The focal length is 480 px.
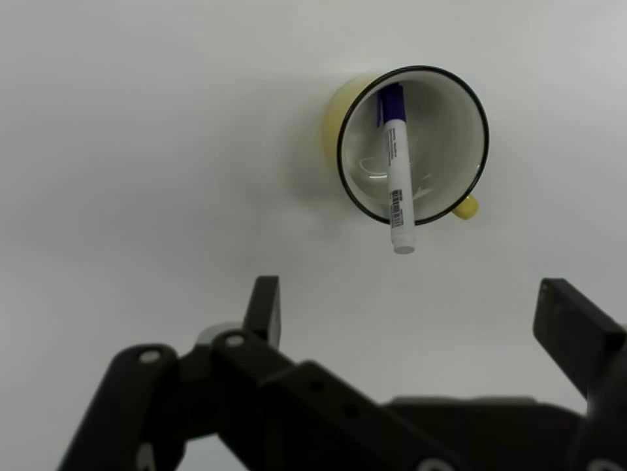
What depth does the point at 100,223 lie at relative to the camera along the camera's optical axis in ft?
1.190

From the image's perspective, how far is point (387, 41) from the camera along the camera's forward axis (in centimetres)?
34.9

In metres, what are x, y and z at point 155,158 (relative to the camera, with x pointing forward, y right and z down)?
(0.353, -0.116, -0.056)

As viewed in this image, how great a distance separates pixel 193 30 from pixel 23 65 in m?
0.113

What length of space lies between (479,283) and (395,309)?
81mm

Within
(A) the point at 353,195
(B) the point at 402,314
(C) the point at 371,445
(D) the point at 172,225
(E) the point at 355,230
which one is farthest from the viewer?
(B) the point at 402,314

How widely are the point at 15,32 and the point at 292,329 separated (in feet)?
0.966

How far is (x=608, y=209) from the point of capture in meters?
0.427

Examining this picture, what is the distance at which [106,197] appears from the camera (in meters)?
0.357

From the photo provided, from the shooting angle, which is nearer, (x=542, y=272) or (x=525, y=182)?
(x=525, y=182)

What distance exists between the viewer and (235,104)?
1.142ft

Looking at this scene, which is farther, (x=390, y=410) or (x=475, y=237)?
(x=475, y=237)

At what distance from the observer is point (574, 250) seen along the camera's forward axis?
43.6 centimetres

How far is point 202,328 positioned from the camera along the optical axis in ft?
1.330

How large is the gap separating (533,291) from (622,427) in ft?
1.302

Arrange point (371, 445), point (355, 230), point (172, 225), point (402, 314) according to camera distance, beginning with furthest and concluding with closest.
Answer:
point (402, 314)
point (355, 230)
point (172, 225)
point (371, 445)

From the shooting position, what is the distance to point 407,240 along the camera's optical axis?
0.282 metres

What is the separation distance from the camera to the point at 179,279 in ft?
1.271

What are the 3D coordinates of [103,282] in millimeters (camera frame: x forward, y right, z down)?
(378, -164, 37)

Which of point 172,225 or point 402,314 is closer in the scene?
point 172,225

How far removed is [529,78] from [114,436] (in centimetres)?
38.7

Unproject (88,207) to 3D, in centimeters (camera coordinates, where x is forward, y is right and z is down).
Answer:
(35.7, -16.6, -2.1)

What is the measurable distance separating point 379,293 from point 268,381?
33.4 cm
